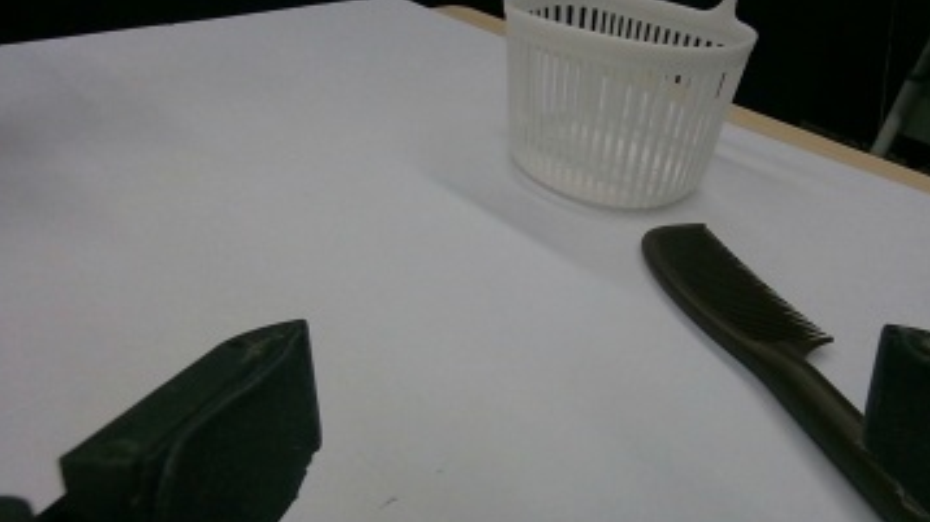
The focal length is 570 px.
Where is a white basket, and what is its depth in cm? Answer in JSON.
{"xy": [624, 105], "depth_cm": 28.2}
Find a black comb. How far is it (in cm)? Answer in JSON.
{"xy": [772, 346], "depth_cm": 23.6}
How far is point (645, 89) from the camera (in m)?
0.274
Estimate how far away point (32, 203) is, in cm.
29.2
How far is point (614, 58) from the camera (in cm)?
26.8
